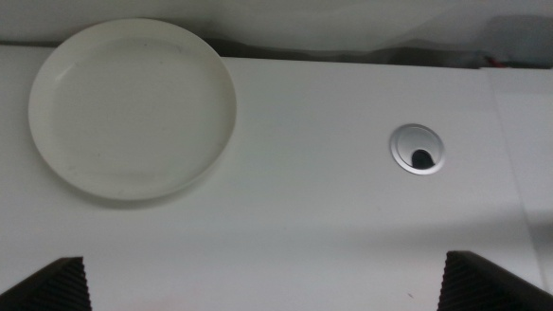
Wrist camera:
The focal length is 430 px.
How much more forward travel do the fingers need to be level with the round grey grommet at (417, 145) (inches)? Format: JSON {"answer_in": 12.4}
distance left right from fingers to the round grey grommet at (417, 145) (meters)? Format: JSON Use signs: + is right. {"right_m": 0.161}
